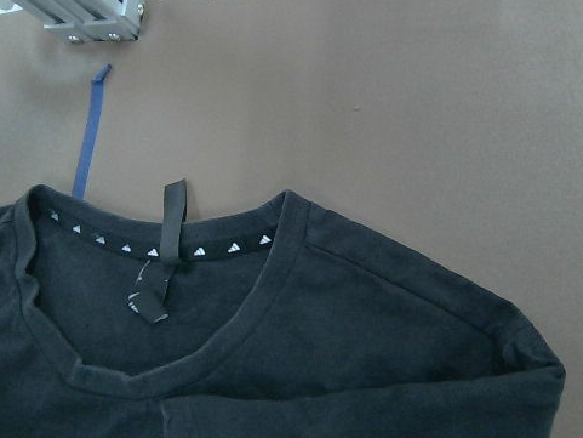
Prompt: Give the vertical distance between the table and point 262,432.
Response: 1.6cm.

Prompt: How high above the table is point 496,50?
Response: 0.0cm.

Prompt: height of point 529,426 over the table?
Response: 2.3cm.

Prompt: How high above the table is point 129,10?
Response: 2.5cm.

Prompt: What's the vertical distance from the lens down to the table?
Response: 29.7cm.

